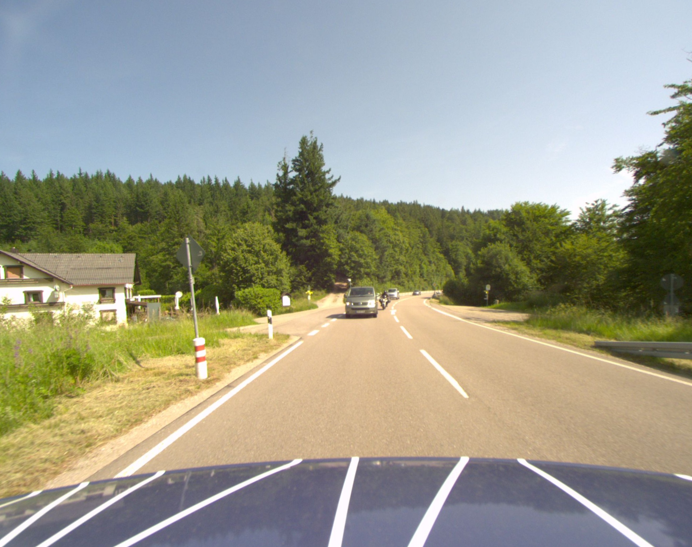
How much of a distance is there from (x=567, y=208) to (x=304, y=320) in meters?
50.6

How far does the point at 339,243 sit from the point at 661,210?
46.2 meters

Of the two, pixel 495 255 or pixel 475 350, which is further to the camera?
pixel 495 255

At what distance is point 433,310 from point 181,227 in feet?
214

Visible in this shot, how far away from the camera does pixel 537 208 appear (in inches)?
2073

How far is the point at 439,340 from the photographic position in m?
10.6

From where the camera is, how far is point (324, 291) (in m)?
55.7

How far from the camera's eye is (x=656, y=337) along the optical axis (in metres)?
8.04

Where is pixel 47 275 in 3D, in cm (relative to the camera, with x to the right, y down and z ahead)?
(-3222, 30, 3625)

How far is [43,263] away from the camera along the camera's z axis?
125 feet

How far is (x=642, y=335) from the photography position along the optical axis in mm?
8439

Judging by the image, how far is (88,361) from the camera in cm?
625

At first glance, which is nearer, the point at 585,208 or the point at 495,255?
the point at 495,255

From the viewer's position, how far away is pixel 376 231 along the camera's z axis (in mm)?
76171

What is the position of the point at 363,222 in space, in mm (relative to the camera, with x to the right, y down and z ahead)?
(4072, -10792, 71244)

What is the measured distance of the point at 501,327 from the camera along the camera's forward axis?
45.8 ft

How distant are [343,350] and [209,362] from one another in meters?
3.57

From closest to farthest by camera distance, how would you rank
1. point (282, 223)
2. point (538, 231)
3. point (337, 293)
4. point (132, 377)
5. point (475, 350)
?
point (132, 377) → point (475, 350) → point (538, 231) → point (337, 293) → point (282, 223)

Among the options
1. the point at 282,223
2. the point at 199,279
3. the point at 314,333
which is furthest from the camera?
the point at 282,223

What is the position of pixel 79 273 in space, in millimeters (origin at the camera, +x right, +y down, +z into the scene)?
(-30217, 67, 38063)

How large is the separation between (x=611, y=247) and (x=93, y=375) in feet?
170

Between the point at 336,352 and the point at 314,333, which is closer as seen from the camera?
the point at 336,352

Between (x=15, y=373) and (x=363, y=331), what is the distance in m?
10.3
